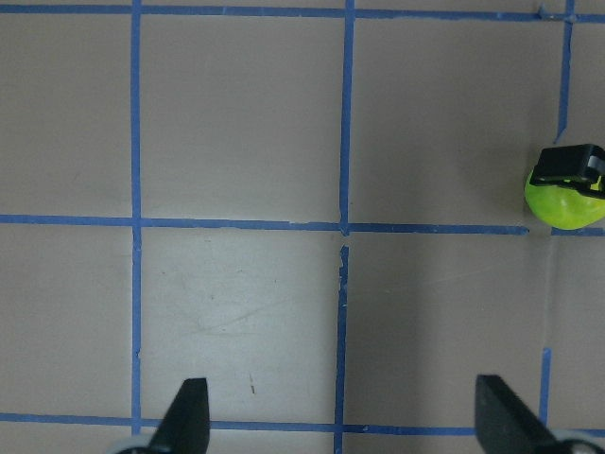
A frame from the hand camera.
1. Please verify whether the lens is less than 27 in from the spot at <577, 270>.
Yes.
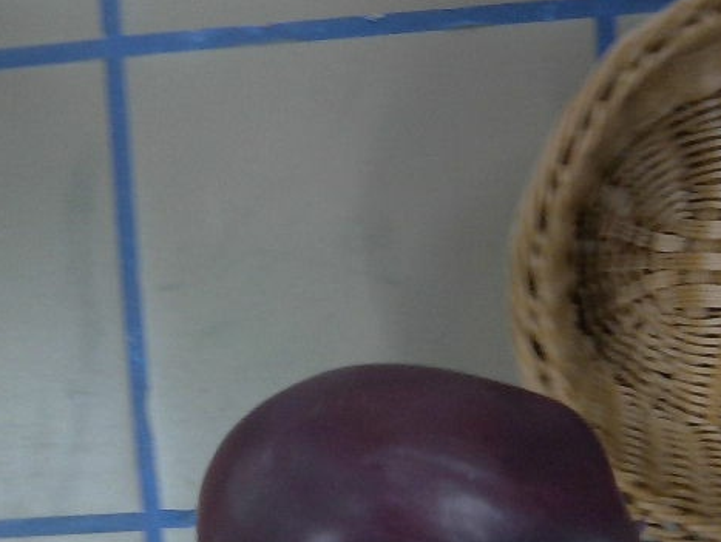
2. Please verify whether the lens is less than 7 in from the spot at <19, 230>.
No.
